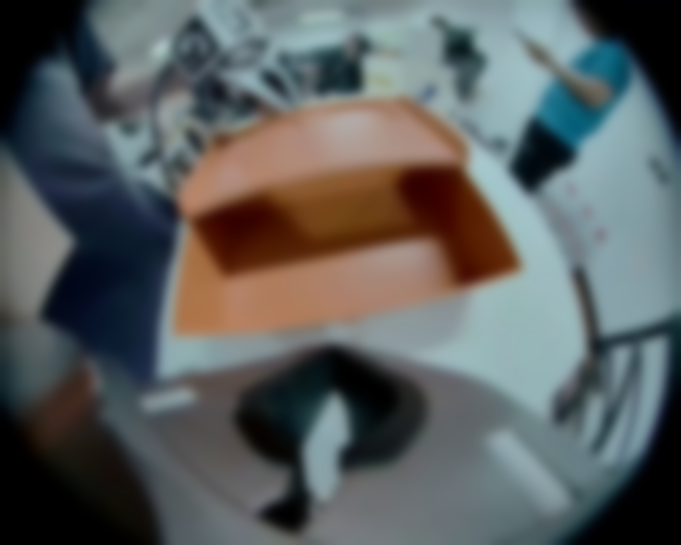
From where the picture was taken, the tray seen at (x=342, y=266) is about 14.6 centimeters away.
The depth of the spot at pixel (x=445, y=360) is 11.3 centimeters.
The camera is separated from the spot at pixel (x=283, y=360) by 7.8 centimeters.
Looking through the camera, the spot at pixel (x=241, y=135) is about 14.8 centimeters away.
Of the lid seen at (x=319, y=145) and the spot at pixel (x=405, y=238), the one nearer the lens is the lid seen at (x=319, y=145).
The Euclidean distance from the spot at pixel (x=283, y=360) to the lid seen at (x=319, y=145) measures 15.6 centimeters.
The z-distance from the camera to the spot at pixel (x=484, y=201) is 9.5 centimeters.
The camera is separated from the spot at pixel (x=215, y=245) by 14.3 centimeters.
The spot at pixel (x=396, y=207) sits 16.1 centimeters from the camera.
